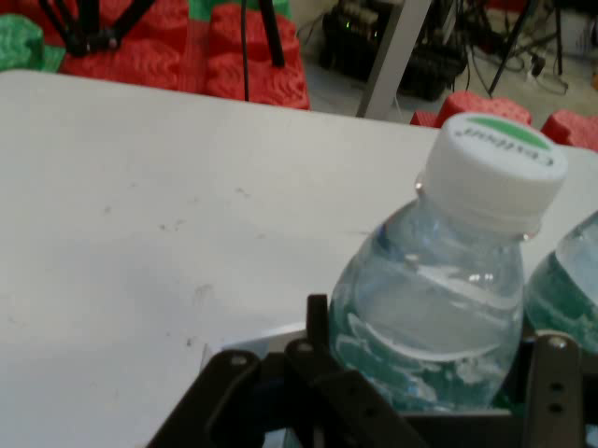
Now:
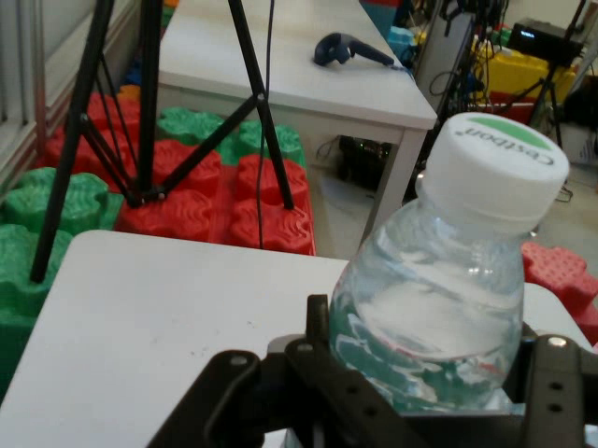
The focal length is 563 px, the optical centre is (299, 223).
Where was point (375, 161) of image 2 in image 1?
[362, 45]
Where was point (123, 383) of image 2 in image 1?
[61, 264]
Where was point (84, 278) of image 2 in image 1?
[2, 128]
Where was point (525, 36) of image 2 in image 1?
out of view
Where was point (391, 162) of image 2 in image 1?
[391, 30]
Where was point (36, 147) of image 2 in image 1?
out of view
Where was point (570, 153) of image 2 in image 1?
[566, 43]
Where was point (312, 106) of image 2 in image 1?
out of view
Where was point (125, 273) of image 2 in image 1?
[62, 123]
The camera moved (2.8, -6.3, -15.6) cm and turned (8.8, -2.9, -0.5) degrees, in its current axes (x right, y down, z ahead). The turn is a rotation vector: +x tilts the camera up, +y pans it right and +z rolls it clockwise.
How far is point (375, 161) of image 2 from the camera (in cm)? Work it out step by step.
In image 1: (362, 45)
Lens distortion: small
With the camera's turn undone = (362, 45) rotated by (-8.8, 2.9, 0.5) degrees = (389, 136)
Shift in y = 136 - 161 = -25 px
Pixels from centre = 136 - 223 = -87 px
Depth = (focal length * move down - pixels from centre * move ahead) / shift = (563 * (-6.3) - (-87) * (-15.6)) / (-25) = (-3546.9 - 1357.2) / (-25) = -4904.1 / (-25) = 196.2 cm
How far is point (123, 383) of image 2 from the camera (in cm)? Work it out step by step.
In image 1: (61, 264)
Lens distortion: small
With the camera's turn undone = (61, 264) rotated by (-8.8, 2.9, 0.5) degrees = (88, 349)
Shift in x = 88 - 123 = -35 px
Pixels from centre = 88 - 299 = -211 px
Depth = (focal length * move right - pixels from centre * move ahead) / shift = (563 * 2.8 - (-211) * (-15.6)) / (-35) = (1576.4 - 3291.6) / (-35) = -1715.2 / (-35) = 49.0 cm
